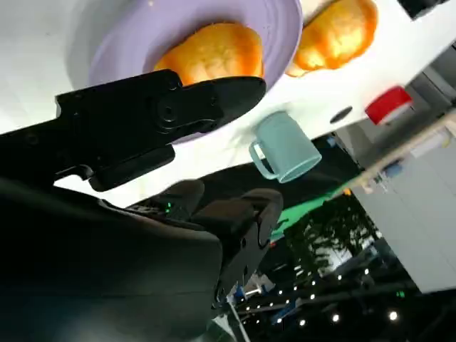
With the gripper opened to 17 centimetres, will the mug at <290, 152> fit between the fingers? yep
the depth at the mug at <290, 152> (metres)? 0.420
